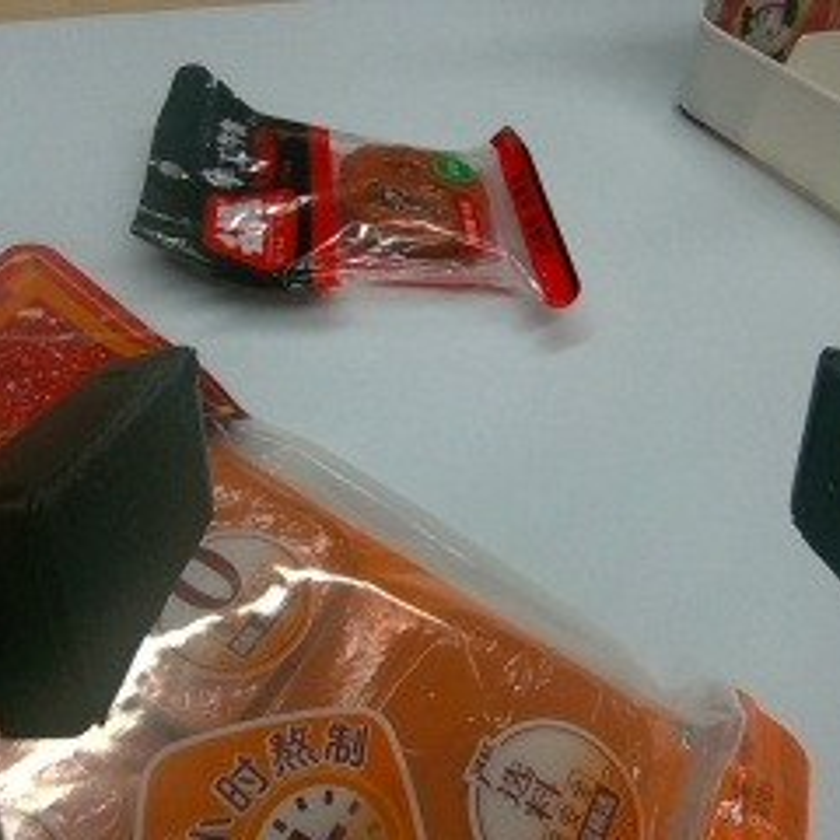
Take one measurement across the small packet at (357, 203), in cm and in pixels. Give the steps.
True span ~ 15.3 cm
Edge pixels: (150, 161), (565, 245)
Span in the image = sqrt((565 - 150)**2 + (245 - 161)**2) = 423 px
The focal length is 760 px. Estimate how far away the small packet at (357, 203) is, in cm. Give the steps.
Depth = focal length * true span / span in the image = 760 * 15.3 / 423 = 27.5 cm
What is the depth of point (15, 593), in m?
0.07
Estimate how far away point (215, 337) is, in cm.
24.4
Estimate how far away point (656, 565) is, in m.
0.22
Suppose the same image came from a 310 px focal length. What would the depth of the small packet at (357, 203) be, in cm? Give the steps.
Depth = focal length * true span / span in the image = 310 * 15.3 / 423 = 11.2 cm
